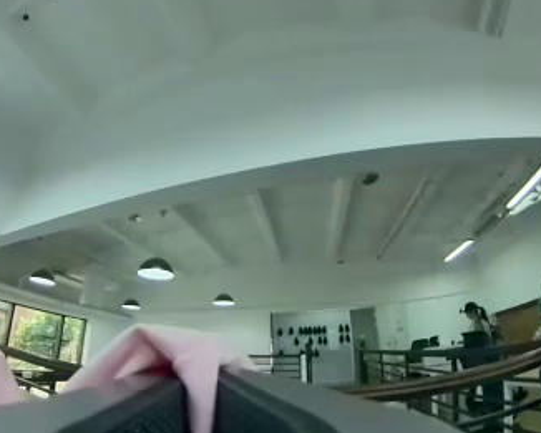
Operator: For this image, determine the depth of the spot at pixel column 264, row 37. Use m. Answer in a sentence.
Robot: Looking through the camera, the spot at pixel column 264, row 37 is about 2.32 m away.
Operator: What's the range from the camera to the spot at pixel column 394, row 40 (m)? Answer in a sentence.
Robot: The spot at pixel column 394, row 40 has a depth from the camera of 2.09 m.
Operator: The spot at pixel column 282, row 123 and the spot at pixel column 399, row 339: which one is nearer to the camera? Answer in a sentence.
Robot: Measured from the camera, the closer of the spot at pixel column 282, row 123 and the spot at pixel column 399, row 339 is the spot at pixel column 282, row 123.
